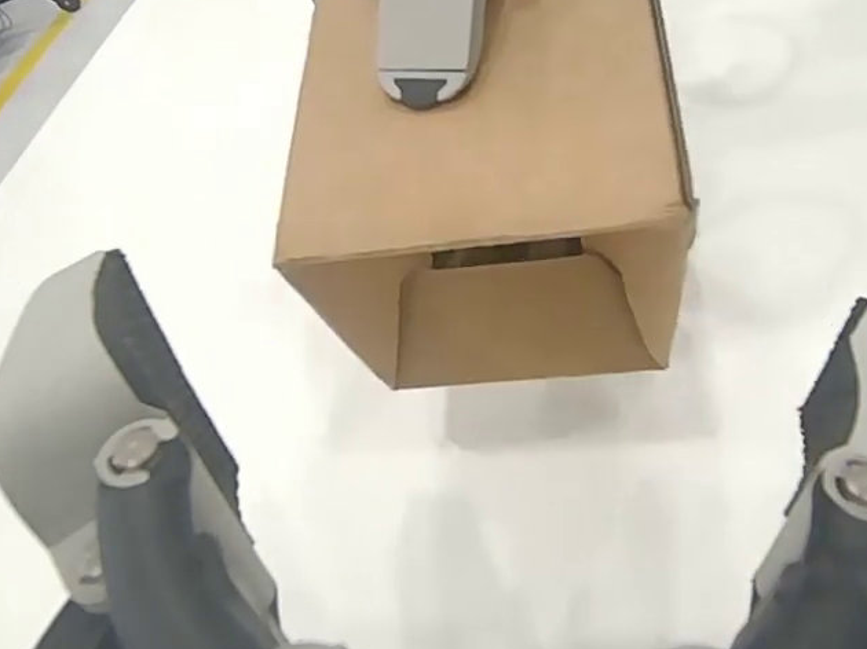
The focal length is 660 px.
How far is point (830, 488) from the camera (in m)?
0.08
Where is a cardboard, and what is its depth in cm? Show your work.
Position in the image: (512, 231)
Opposite edges: (283, 196), (680, 127)
Size in pixels = √((680 − 283)² + (196 − 127)²) = 403 px
Physical size ≈ 8.0 cm
Depth = focal length × physical size ÷ size in pixels = 660 × 8.0 ÷ 403 = 13.1 cm
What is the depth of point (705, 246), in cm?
25.8
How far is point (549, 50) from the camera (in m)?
0.14
